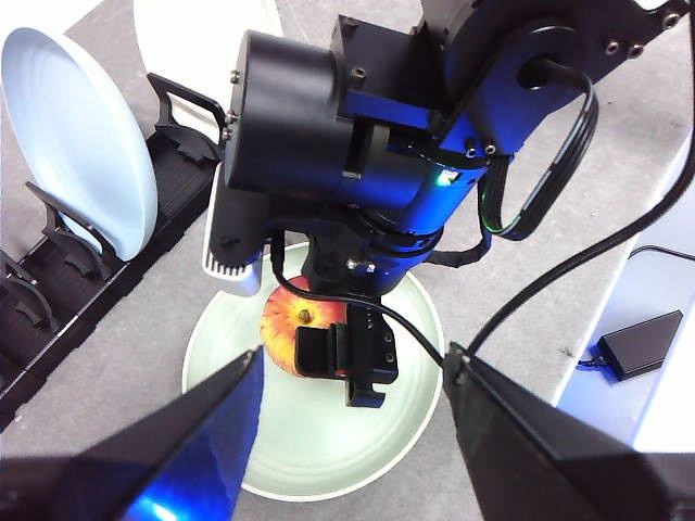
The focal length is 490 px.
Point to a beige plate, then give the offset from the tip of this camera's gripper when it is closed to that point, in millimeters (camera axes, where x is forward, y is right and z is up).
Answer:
(206, 33), offset (345, -143, 247)

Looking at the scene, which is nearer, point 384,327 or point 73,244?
point 384,327

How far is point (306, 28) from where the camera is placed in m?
0.607

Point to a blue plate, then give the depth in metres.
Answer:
(75, 140), 0.445 metres

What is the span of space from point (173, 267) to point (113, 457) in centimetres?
40.8

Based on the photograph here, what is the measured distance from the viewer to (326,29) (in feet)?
1.966

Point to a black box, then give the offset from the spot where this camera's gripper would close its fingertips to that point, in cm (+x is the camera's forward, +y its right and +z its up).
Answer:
(642, 341), offset (98.2, 64.5, -15.3)

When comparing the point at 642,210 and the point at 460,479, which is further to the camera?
the point at 642,210

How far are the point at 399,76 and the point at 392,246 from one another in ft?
0.263

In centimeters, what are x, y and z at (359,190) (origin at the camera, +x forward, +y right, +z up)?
(20.2, 0.2, 2.9)

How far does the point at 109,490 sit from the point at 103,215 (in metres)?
0.457

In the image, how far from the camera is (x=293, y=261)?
0.436 metres

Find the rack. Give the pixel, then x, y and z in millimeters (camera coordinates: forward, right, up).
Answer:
(66,294), at (451, -262, -30)

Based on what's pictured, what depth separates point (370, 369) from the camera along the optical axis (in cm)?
29.7

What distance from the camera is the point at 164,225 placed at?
1.502 ft

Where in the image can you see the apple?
(290,319)

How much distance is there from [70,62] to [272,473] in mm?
341

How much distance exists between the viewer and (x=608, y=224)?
1.332ft

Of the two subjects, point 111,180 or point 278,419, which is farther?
point 111,180

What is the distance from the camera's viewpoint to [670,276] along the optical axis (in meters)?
1.215

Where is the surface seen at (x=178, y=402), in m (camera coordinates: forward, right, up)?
(0.097, -0.035, -0.028)

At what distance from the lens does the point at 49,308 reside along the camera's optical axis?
1.412 ft
